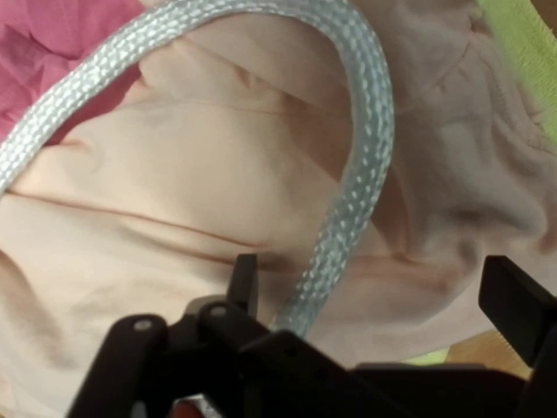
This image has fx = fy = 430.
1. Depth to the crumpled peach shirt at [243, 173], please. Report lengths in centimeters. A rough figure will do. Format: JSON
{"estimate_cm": 17}
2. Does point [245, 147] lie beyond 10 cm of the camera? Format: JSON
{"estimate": true}
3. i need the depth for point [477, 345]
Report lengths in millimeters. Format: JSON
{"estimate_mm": 260}
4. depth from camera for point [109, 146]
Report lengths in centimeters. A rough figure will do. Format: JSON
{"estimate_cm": 18}
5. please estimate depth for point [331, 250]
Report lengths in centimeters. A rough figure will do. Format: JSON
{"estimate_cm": 15}
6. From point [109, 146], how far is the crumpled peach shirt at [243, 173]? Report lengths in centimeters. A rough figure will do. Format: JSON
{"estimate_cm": 6}
